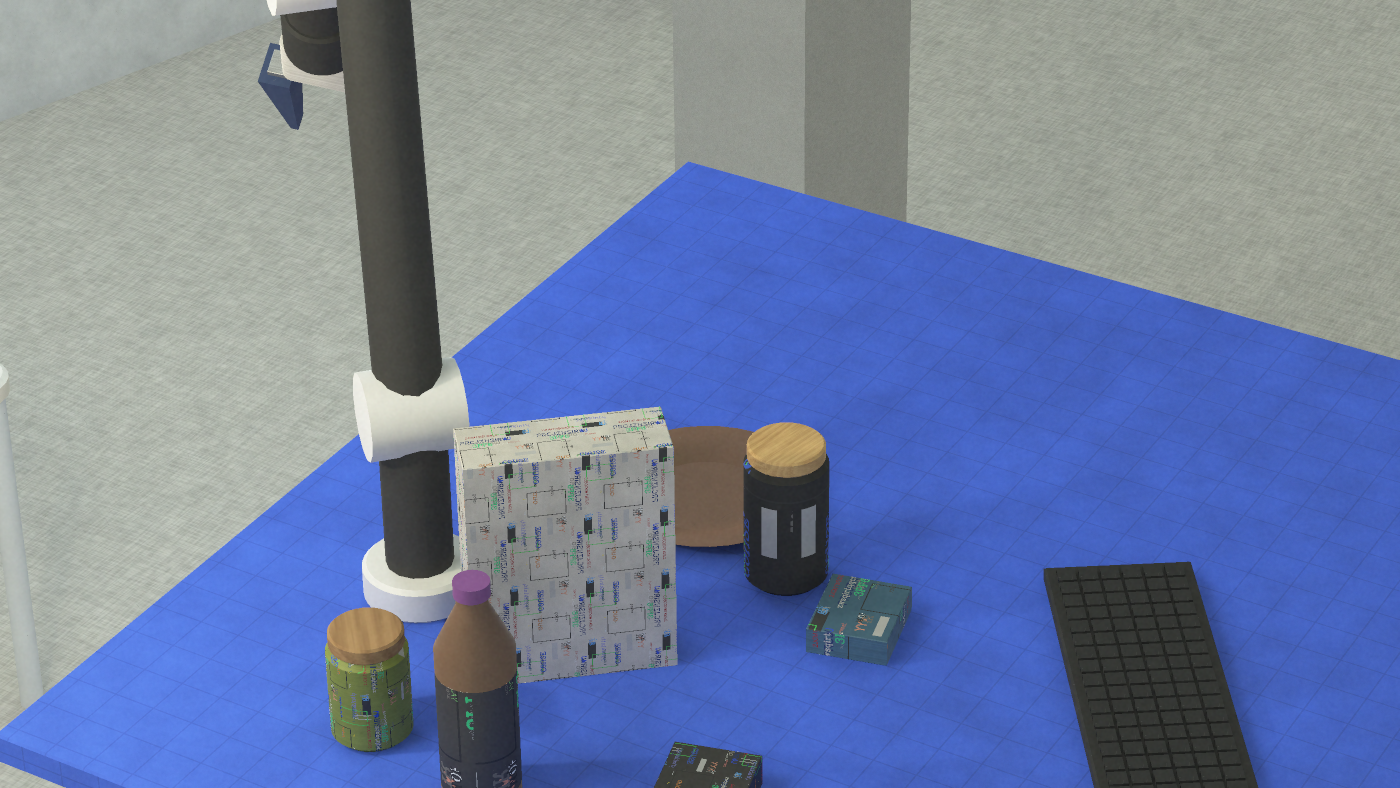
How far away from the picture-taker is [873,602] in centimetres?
326.4

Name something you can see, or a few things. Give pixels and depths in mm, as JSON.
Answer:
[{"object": "keyboard", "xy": [1146, 678], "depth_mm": 3182}, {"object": "box", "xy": [859, 619], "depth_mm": 3243}]

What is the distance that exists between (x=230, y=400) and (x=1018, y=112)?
137.2 cm

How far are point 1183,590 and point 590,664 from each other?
520 mm

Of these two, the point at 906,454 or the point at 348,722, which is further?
the point at 906,454

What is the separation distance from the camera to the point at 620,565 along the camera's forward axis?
3166 mm

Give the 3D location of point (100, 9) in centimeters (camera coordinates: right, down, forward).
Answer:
(-92.1, -59.1, 583.2)

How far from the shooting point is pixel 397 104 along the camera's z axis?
3085 millimetres

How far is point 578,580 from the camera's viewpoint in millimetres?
3167

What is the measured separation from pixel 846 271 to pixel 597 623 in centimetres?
70.8

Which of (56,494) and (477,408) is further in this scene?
(56,494)

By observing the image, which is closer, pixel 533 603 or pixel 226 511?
pixel 533 603

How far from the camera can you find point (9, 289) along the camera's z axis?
5371 mm

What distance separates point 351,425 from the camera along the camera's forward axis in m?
5.064

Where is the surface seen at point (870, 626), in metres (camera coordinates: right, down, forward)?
(0.145, 0.198, 3.234)

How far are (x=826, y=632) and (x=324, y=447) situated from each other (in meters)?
1.894

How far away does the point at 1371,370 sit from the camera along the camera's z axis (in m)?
3.618

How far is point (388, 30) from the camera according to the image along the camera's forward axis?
10.030 ft
